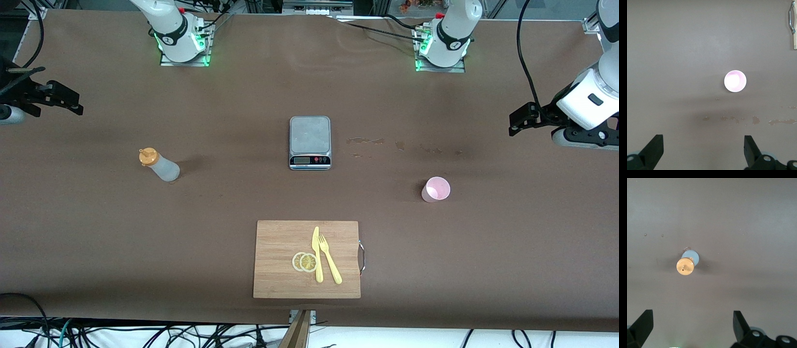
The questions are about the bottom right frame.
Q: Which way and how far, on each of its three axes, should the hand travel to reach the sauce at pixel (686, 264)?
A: left: 37 mm; up: 29 mm; forward: 254 mm
